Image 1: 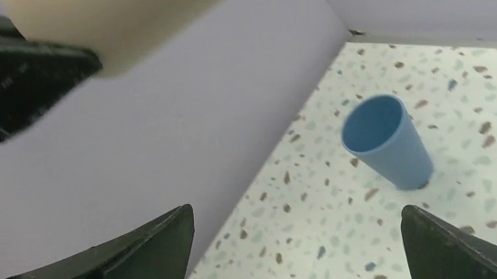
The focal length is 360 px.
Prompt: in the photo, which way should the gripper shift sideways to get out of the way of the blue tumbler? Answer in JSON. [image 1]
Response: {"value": "left"}

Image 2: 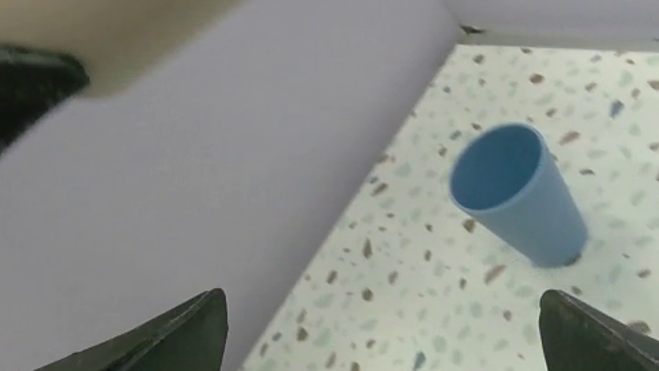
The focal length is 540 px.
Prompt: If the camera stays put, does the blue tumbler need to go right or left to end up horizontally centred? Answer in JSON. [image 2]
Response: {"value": "left"}

